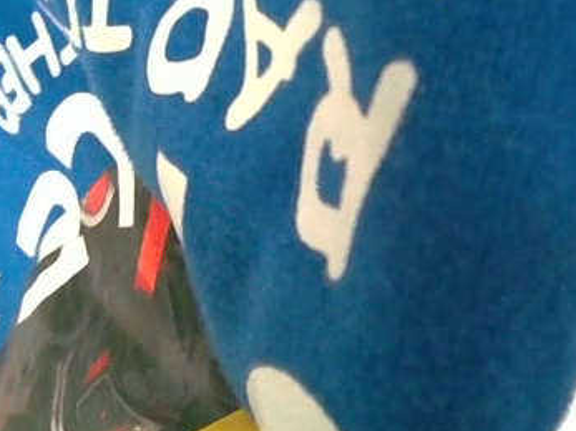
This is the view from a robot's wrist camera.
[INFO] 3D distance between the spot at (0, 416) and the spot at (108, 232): 4.9 cm
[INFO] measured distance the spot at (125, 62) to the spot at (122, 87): 0.4 cm
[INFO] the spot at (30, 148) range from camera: 14.6 cm
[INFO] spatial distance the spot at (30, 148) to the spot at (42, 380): 4.9 cm
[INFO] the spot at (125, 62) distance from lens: 9.6 cm
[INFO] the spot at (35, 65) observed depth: 13.2 cm
